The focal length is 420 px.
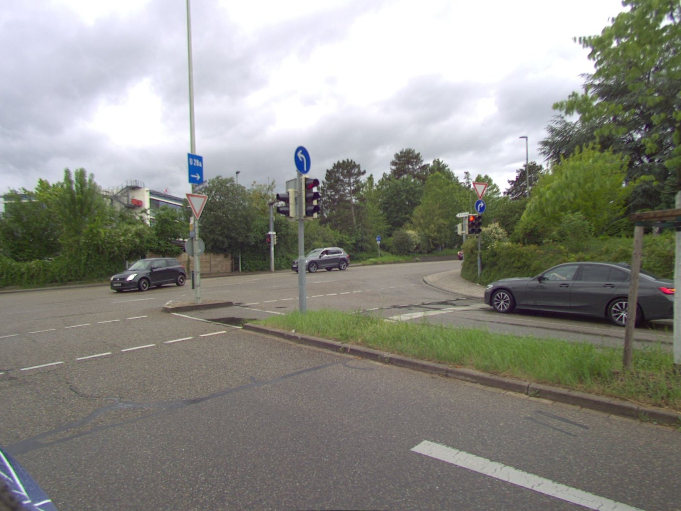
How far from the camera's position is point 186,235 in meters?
34.9

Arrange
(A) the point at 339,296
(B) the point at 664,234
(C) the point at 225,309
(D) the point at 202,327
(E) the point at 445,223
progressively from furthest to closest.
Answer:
(E) the point at 445,223 > (B) the point at 664,234 > (A) the point at 339,296 > (C) the point at 225,309 > (D) the point at 202,327

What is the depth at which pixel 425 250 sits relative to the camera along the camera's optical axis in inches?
2046

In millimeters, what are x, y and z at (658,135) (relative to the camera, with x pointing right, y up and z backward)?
(3479, 1276, -4604)

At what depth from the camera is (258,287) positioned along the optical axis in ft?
71.5

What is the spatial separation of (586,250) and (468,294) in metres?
5.10

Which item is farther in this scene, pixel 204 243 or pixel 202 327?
pixel 204 243

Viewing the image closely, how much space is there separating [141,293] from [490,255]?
16.6m

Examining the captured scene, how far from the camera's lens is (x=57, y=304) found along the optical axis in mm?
17247

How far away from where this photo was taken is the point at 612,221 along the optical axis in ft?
62.4

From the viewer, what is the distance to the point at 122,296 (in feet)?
65.1

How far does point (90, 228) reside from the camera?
30.8 meters

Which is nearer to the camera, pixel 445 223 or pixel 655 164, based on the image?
pixel 655 164

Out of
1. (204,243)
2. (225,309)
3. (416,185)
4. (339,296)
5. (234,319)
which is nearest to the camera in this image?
(234,319)

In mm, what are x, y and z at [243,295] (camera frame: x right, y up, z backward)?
(-3995, -1597, -17631)

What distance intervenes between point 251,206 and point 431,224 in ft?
80.5

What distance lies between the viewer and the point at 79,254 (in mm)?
29697

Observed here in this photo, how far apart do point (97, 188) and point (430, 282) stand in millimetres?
24756

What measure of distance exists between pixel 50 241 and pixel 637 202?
136 ft

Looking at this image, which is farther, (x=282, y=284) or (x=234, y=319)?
(x=282, y=284)

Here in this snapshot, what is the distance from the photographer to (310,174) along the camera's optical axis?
364 inches

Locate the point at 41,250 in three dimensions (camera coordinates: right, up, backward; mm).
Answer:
(-22744, 358, -32643)

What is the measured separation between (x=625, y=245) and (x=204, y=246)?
97.6 feet
